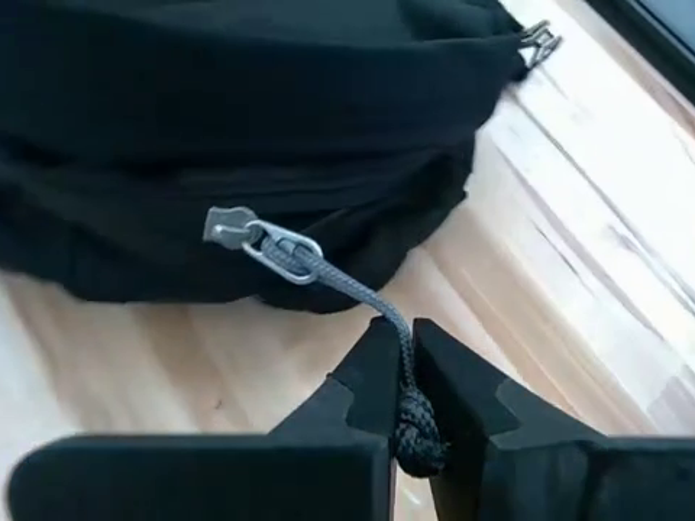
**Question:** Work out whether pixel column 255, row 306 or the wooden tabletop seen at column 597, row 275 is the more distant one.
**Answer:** The wooden tabletop seen at column 597, row 275.

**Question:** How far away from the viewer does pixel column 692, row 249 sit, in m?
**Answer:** 0.282 m.

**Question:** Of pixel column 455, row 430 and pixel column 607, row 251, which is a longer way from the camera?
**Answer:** Pixel column 607, row 251.

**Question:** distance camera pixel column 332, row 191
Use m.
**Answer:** 0.194 m.

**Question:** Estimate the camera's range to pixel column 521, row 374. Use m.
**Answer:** 0.222 m.

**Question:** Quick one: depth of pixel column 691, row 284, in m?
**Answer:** 0.270 m.

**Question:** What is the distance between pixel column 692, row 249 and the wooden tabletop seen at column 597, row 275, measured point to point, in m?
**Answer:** 0.080 m.

